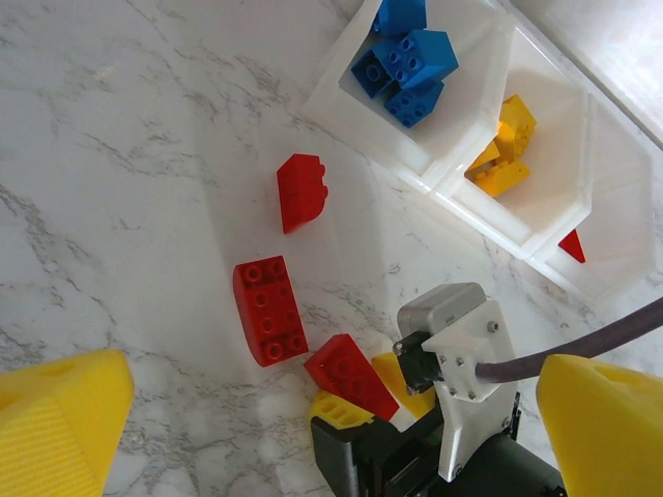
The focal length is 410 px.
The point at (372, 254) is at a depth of 13 inches.
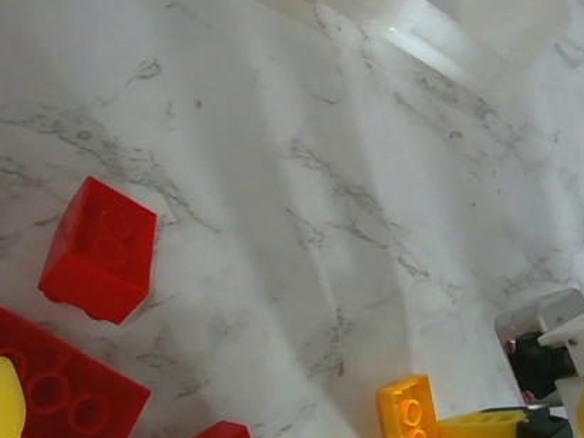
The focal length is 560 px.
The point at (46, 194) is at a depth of 8 inches.
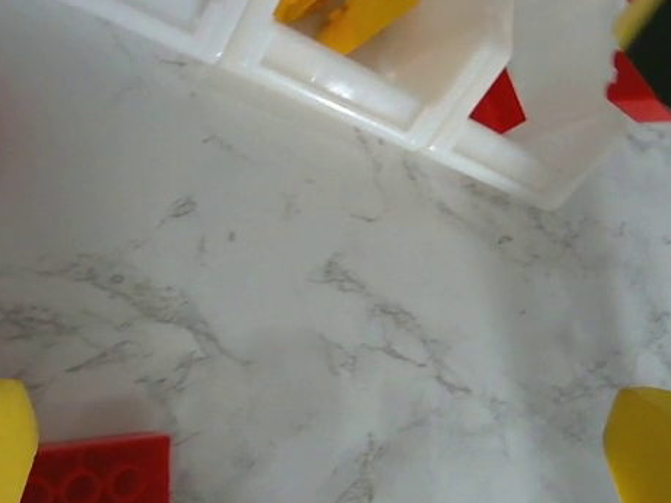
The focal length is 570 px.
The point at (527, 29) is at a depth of 16 inches.
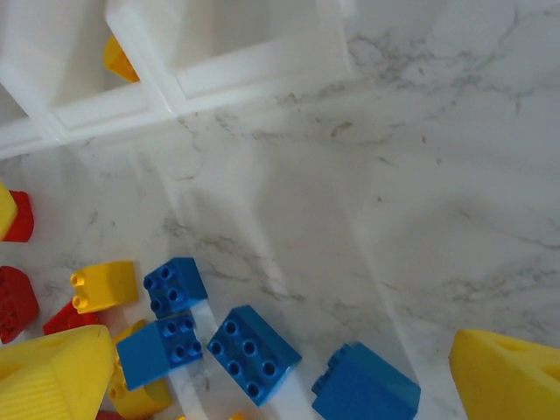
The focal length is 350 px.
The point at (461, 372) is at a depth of 4 inches.
